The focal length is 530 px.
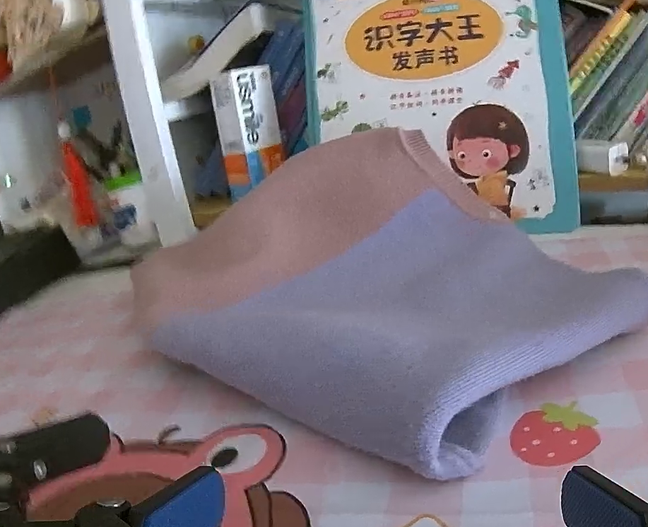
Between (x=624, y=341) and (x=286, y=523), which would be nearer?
(x=286, y=523)

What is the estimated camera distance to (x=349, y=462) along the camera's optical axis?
0.21m

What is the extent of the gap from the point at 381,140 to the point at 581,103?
0.736 feet

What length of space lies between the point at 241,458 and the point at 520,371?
0.13 m

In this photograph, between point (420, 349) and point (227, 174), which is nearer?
point (420, 349)

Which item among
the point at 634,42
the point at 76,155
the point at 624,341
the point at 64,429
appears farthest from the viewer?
the point at 76,155

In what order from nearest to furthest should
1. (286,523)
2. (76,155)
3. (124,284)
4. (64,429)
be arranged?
1. (64,429)
2. (286,523)
3. (124,284)
4. (76,155)

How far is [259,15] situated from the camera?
0.52 meters

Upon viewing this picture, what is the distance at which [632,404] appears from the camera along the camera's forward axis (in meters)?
0.20

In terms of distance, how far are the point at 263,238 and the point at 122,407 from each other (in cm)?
14.4

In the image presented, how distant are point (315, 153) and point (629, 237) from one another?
260 millimetres

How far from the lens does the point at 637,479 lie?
155 millimetres

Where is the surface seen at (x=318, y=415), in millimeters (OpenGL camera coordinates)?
(-3, -64, -218)

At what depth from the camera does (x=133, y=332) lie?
40.4 centimetres

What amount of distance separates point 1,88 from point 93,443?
750mm

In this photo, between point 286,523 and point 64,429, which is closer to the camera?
point 64,429

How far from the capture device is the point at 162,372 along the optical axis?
0.33 meters

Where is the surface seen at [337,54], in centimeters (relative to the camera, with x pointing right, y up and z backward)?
(0.8, 20.2, -48.3)

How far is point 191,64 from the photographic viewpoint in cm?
53.8

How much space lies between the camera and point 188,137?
580 millimetres

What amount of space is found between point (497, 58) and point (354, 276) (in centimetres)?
25.5

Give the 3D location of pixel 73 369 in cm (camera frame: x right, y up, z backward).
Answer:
(-19.1, -7.3, -36.2)

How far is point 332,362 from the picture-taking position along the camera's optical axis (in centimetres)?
21.6
